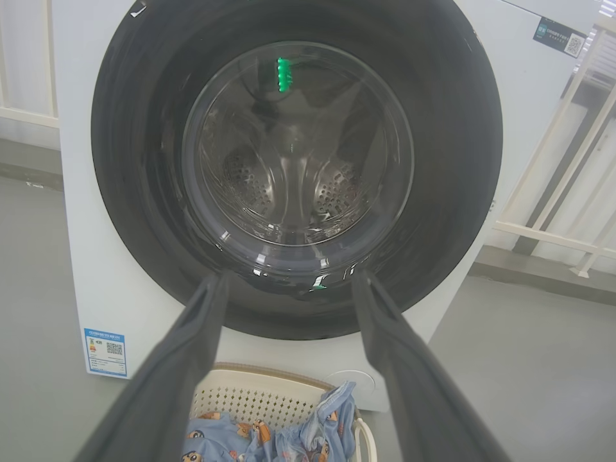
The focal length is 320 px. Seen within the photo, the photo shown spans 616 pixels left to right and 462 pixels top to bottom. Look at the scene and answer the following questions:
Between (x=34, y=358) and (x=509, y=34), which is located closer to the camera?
(x=509, y=34)

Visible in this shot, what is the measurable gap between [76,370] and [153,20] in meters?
0.609

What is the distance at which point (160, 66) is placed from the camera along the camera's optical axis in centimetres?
31.7

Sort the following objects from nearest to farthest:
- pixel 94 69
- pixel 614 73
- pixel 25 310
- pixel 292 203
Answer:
pixel 94 69, pixel 292 203, pixel 25 310, pixel 614 73

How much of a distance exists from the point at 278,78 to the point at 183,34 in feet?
0.356

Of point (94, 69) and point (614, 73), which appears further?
point (614, 73)

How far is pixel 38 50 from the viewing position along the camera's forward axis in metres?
0.950

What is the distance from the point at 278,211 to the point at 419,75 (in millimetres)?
249

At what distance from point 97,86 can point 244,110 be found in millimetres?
159

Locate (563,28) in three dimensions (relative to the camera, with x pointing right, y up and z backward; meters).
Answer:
(0.282, 0.224, -0.337)

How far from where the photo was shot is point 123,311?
1.594ft

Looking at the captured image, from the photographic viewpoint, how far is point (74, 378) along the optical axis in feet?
1.821

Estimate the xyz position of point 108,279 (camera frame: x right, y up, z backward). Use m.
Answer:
(-0.294, -0.072, -0.456)

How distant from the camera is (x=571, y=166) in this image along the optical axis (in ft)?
4.081

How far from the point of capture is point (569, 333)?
1.094m

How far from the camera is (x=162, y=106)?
1.126ft

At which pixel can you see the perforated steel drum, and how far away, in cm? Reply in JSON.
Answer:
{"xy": [286, 186], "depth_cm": 44.6}

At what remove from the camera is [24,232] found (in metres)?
0.889
